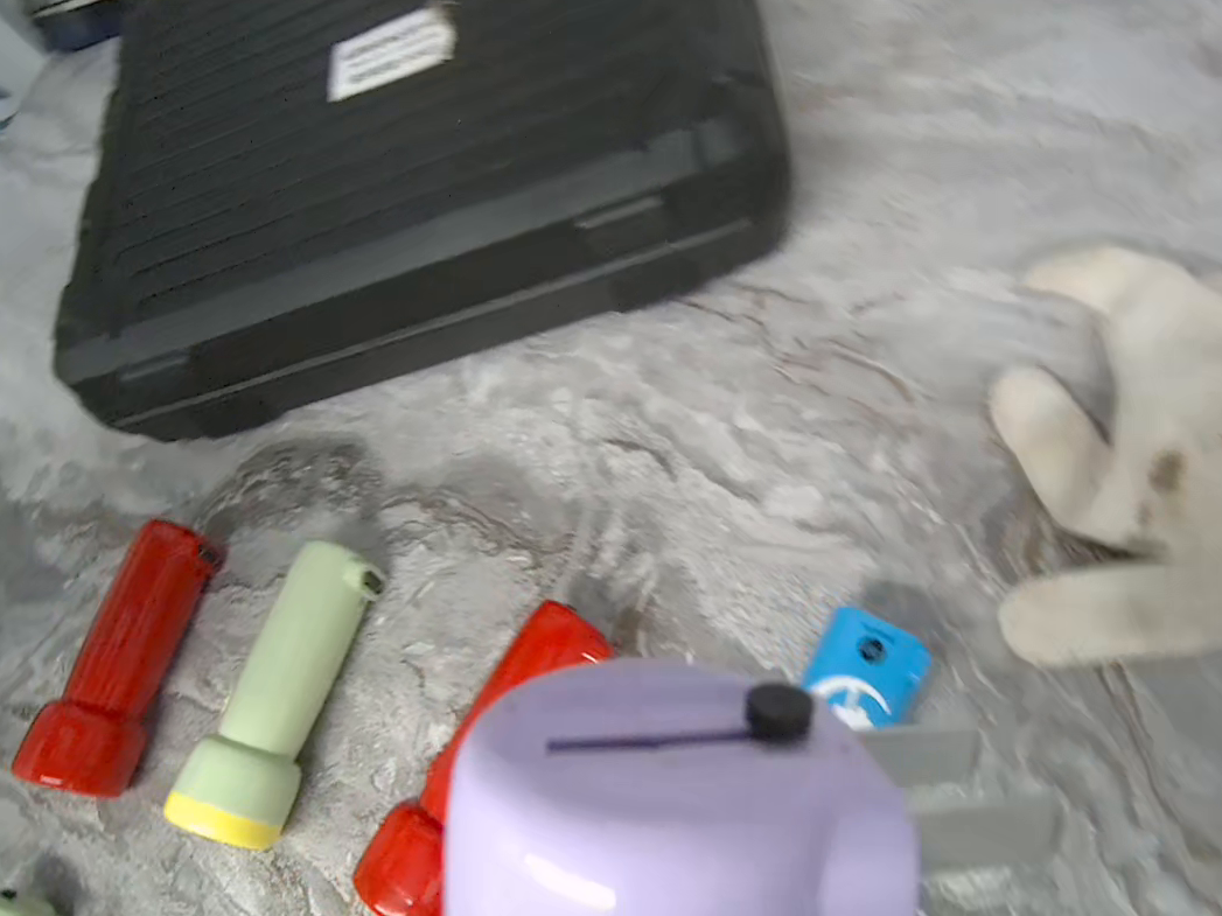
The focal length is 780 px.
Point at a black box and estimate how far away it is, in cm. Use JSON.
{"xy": [318, 245], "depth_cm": 35.2}
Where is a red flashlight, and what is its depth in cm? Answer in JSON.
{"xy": [84, 741], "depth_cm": 34.8}
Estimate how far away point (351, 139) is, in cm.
37.2
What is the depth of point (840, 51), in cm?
40.7
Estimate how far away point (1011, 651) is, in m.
0.284
